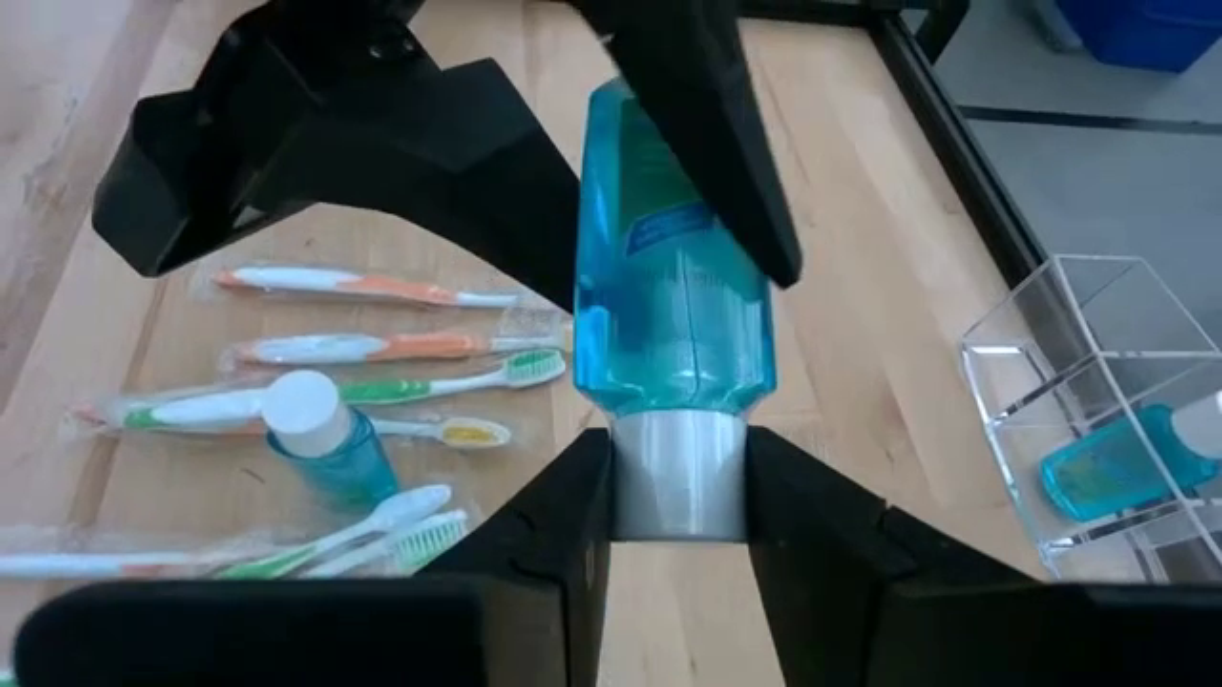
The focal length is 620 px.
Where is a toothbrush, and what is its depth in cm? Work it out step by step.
Position in the image: (277, 277)
Edge pixels: (220, 272), (519, 298)
Span in pixels = √((519 - 220)² + (298 - 272)²) = 300 px
Actual span ≈ 14.8 cm
Depth = focal length · actual span / span in pixels = 620 · 14.8 / 300 = 30.6 cm
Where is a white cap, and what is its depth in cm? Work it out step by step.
Position in the image: (308, 416)
Edge pixels: (284, 376), (328, 453)
Span in pixels = √((328 - 284)² + (453 - 376)²) = 89 px
Actual span ≈ 2.8 cm
Depth = focal length · actual span / span in pixels = 620 · 2.8 / 89 = 19.5 cm
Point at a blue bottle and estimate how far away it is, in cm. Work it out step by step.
Position in the image: (673, 342)
Edge pixels: (577, 310), (770, 310)
Span in pixels = 770 - 577 = 193 px
Actual span ≈ 3.3 cm
Depth = focal length · actual span / span in pixels = 620 · 3.3 / 193 = 10.6 cm
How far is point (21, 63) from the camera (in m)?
0.364
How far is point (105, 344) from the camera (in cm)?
28.2
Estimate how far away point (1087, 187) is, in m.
1.907
